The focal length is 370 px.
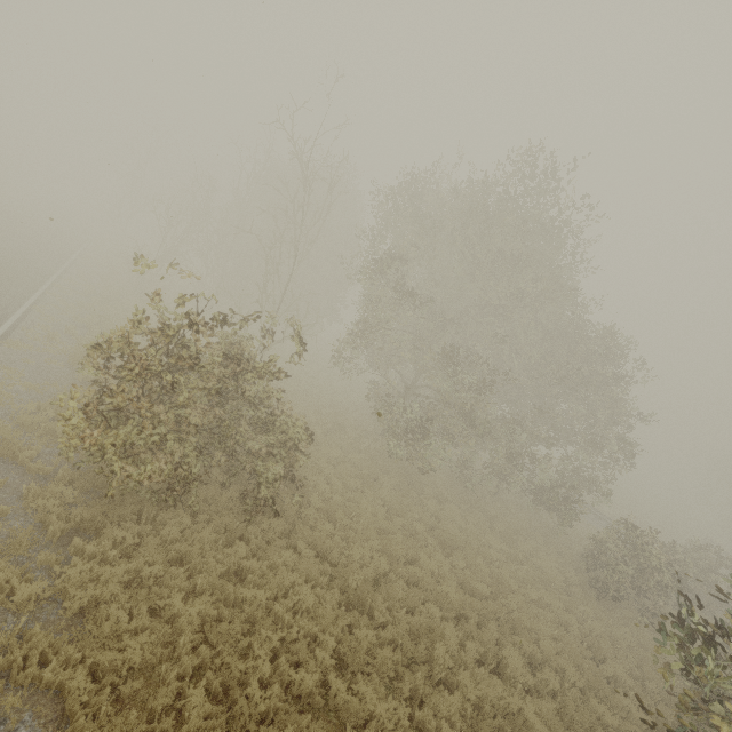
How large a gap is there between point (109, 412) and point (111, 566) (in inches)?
118

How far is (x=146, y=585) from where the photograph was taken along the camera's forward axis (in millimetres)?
7336

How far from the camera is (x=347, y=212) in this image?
34.2m

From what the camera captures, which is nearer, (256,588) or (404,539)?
(256,588)

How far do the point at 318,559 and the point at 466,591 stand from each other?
550cm

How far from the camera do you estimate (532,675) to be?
9680 mm

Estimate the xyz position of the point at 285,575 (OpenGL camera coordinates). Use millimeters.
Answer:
(-1883, -4901, -8547)

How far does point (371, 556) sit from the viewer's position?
37.6 ft

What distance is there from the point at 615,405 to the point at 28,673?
70.1ft

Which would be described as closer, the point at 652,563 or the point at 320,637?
the point at 320,637

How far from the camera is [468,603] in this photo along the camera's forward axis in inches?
436

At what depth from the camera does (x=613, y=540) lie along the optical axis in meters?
16.0

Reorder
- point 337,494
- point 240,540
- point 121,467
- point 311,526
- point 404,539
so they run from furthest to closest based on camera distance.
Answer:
point 337,494 → point 404,539 → point 311,526 → point 240,540 → point 121,467

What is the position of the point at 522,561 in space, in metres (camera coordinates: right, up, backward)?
(6.75, -8.43, -15.81)

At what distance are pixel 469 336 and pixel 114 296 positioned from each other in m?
22.0

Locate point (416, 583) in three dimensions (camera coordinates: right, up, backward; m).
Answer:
(1.57, -6.73, -11.30)

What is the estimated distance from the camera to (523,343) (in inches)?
731

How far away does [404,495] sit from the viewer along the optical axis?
52.4 feet

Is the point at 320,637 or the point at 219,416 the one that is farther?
the point at 219,416

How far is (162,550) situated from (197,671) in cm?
252

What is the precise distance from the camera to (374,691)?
6957mm

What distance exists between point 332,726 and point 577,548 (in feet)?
58.8

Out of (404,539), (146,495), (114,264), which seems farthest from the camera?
(114,264)
